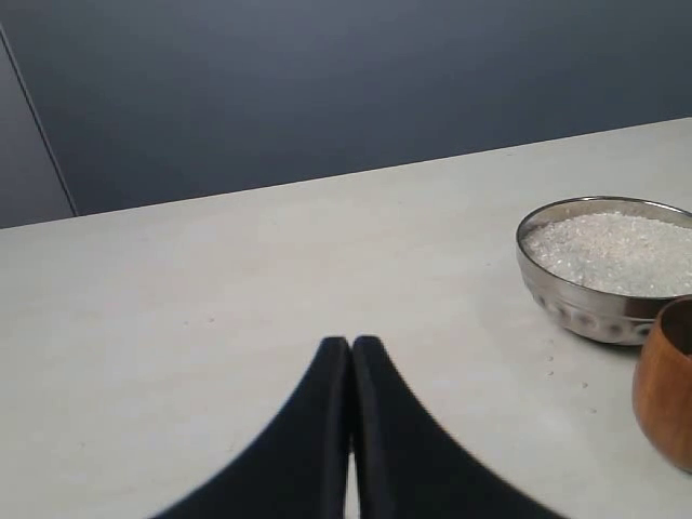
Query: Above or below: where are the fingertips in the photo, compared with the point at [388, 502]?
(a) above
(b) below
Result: (a)
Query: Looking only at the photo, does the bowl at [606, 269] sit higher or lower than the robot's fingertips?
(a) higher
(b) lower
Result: (a)
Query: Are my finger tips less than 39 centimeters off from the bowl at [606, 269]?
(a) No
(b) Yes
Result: (b)
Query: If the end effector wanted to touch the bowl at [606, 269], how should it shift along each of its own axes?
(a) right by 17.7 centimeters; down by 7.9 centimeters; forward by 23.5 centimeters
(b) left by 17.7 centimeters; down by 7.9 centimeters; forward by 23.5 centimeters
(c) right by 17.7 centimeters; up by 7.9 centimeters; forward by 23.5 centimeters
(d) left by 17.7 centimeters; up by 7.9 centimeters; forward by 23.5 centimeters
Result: (a)
